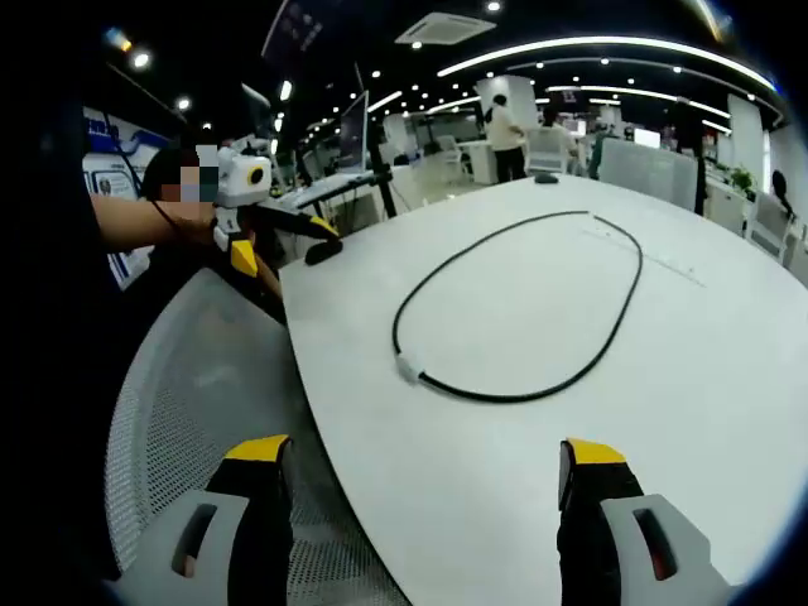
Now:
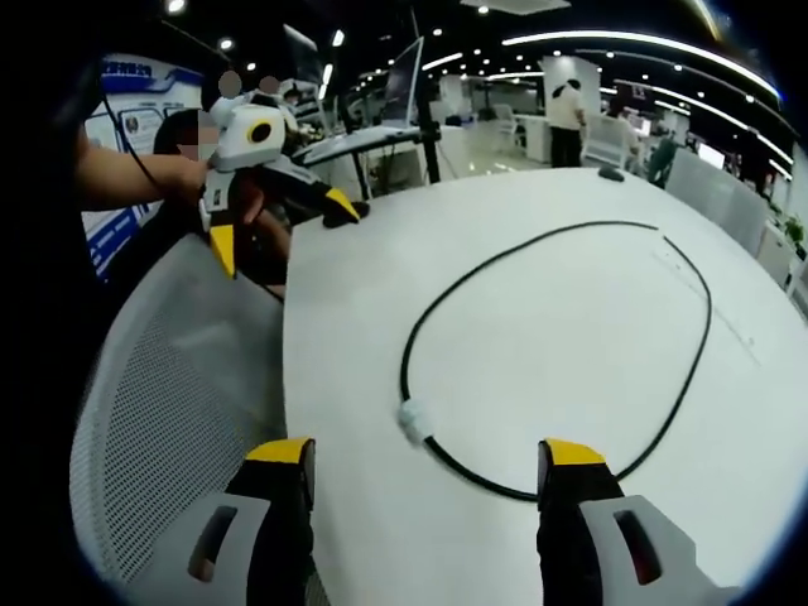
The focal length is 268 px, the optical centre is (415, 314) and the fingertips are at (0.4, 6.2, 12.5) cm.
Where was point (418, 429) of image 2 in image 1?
[412, 368]
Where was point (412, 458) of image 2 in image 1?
[412, 395]
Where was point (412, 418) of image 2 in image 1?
[406, 362]
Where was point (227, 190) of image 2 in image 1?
[236, 220]
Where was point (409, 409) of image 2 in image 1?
[403, 357]
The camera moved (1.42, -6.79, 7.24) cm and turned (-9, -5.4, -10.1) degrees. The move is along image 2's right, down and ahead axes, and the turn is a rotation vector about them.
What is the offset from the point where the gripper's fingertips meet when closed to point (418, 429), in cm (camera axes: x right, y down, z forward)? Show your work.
In image 1: (412, 368)
Lens distortion: small
Without the rotation = (412, 368) rotated by (9, 5.4, 10.1) degrees = (431, 326)
Parallax in y = 326 - 429 = -103 px
Pixels from centre = 326 - 314 = 12 px
Depth = (focal length * move down - pixels from centre * move ahead) / parallax = (268 * (-6.79) - 12 * 7.24) / (-103) = (-1819.72 - 86.88) / (-103) = -1906.6 / (-103) = 18.5 cm
Right of the camera ≈ 0.2 cm
Down from the camera ≈ 8.5 cm
Offset = (right, down, depth) - fingertips = (0.2, 8.5, 18.5) - (0.4, 6.2, 12.5) = (-0.2, 2.3, 6.0) cm
Between the fingers? no
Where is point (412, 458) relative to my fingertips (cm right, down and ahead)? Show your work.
In image 1: (412, 395)
Lens distortion: too large to triangulate
Depth by eye ≈ 17.9 cm
Right of the camera ≈ -0.3 cm
Down from the camera ≈ 10.8 cm
Offset = (right, down, depth) - fingertips = (-0.3, 10.8, 17.9) - (0.4, 6.2, 12.5) = (-0.7, 4.6, 5.4) cm
Between the fingers? no
